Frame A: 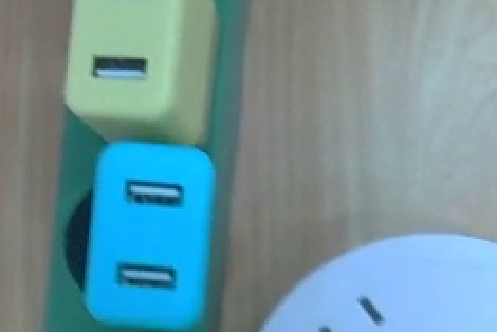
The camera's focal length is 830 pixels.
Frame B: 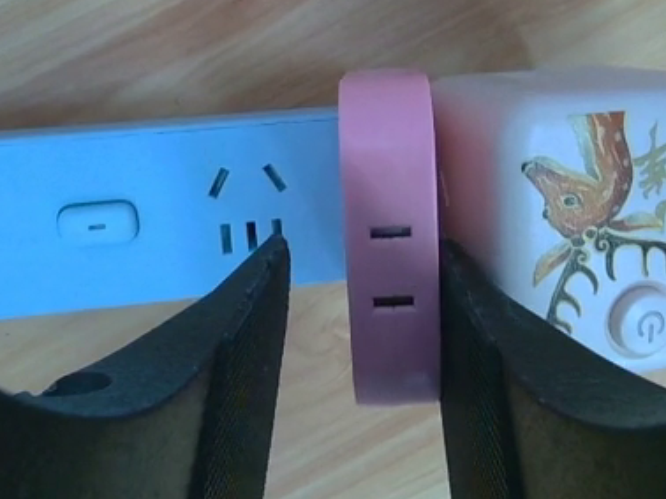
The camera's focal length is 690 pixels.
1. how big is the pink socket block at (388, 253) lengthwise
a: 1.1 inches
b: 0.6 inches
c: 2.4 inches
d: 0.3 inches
c
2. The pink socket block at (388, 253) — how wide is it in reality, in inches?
0.6 inches.
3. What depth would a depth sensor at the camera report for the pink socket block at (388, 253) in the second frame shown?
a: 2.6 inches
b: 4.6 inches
b
